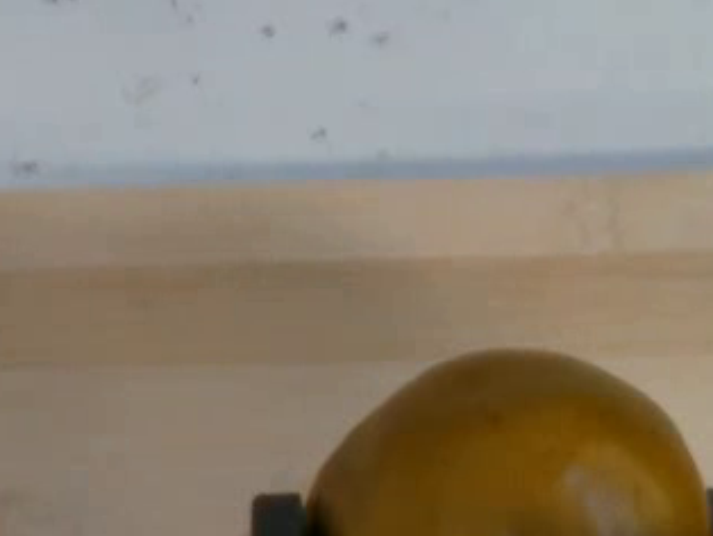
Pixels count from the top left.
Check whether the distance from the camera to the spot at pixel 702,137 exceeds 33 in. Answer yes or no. no
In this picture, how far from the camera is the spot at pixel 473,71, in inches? about 14.1 in
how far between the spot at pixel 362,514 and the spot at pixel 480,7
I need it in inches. about 8.8 in
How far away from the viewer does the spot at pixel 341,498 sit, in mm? about 171 mm
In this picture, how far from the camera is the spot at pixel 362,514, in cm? about 16.7 cm
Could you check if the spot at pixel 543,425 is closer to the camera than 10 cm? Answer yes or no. no
